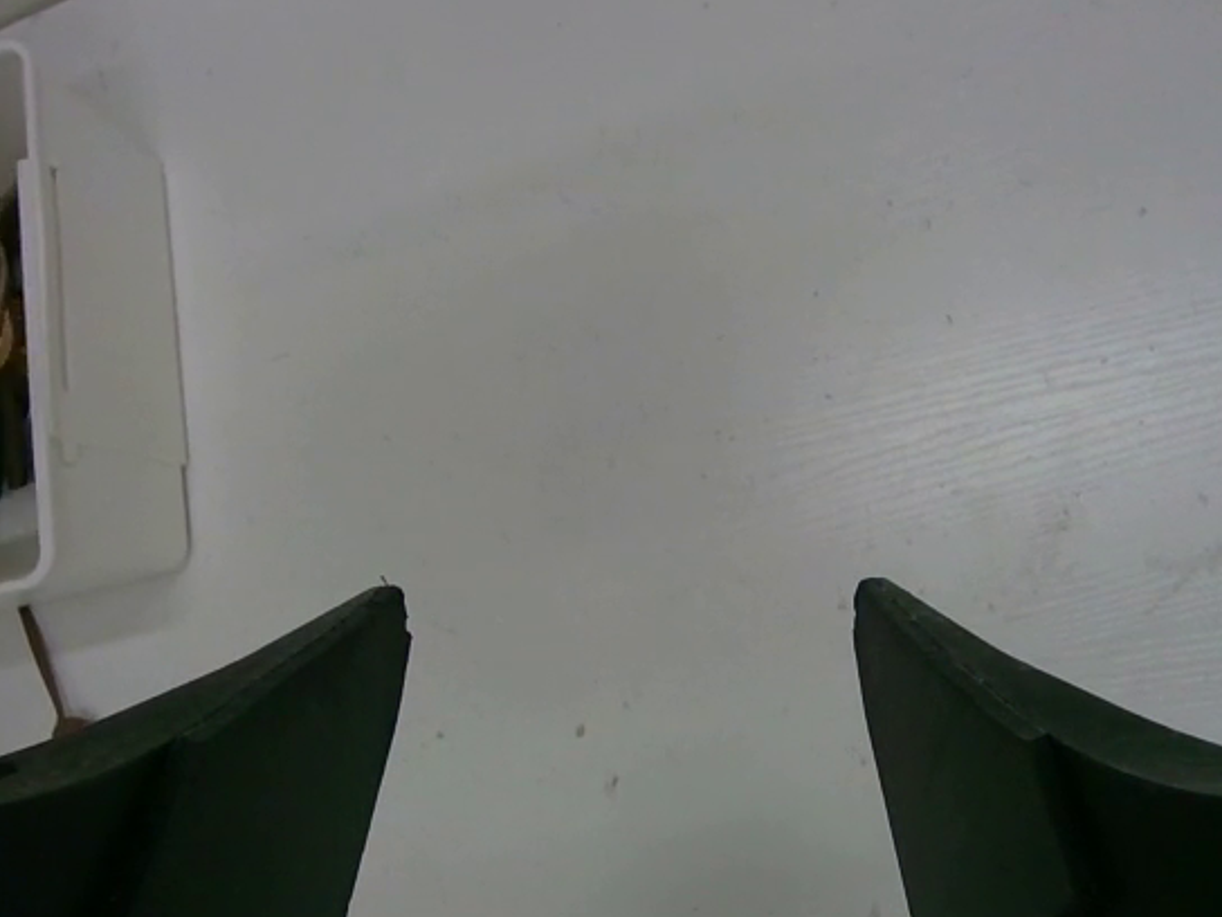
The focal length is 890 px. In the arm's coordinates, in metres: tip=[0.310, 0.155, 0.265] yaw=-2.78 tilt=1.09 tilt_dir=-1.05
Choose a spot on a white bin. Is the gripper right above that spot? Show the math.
White bin: at (99, 520)
Spot straight below the gripper: (813, 635)
Offset right in the image: about -0.313 m
Offset up in the image: about 0.054 m
Image right, in the arm's axes = (cos(yaw), sin(yaw)) = (cos(-2.78), sin(-2.78)) = (-0.935, -0.354)
Image up, in the arm's axes = (-sin(yaw), cos(yaw)) = (0.354, -0.935)
Move = offset right * image right + offset up * image up = -0.313 * (-0.935, -0.354) + 0.054 * (0.354, -0.935) = (0.312, 0.060) m
Goal = tip + move = (0.310, 0.155) + (0.312, 0.060) = (0.622, 0.215) m
Distance to move = sqrt(0.312^2 + 0.060^2) = 0.318 m
Lined up (within 0.02 m)? 0.318 >= 0.02, so no
